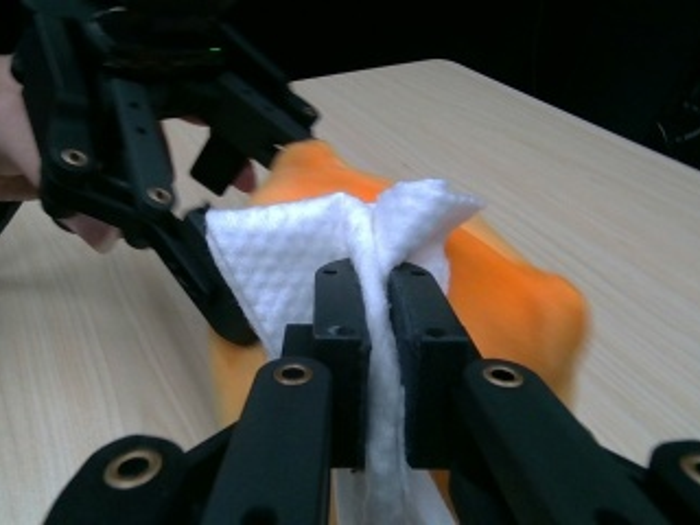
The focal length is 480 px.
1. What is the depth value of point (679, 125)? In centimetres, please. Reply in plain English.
Along the camera's viewing axis, point (679, 125) is 153.1 cm out.
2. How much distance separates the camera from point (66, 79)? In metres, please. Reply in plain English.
From the viewpoint of this photo, point (66, 79) is 0.134 m away.
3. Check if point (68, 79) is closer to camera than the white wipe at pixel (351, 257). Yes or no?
No.
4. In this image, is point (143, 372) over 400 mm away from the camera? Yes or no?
No.
